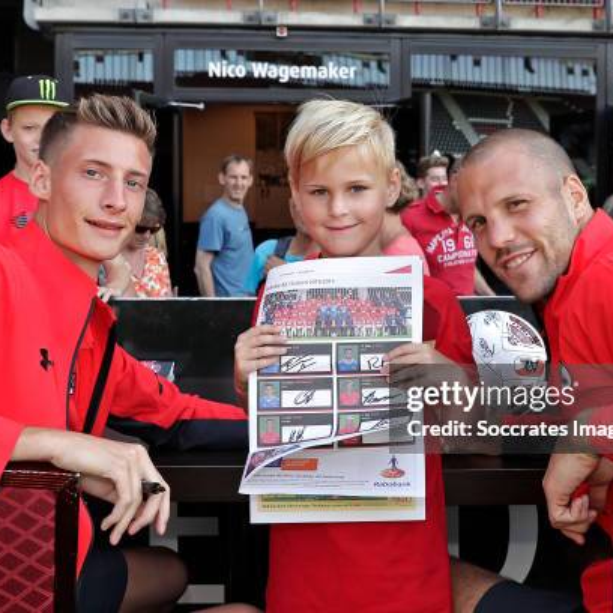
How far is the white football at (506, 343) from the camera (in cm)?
241.8
